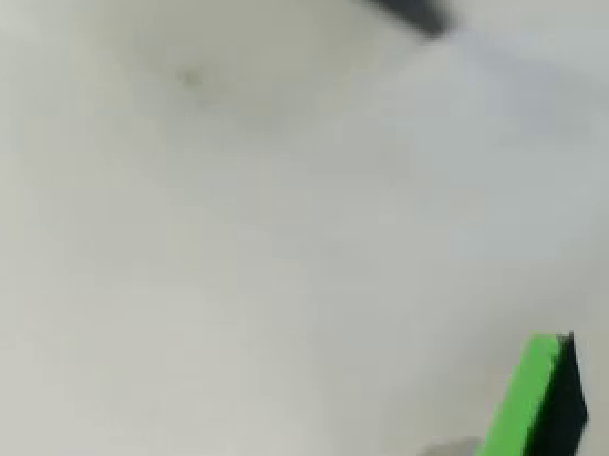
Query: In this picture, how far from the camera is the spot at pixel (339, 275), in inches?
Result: Somewhere near 10.6 in.
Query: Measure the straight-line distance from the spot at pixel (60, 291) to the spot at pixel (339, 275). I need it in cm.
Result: It comes to 9.9 cm.
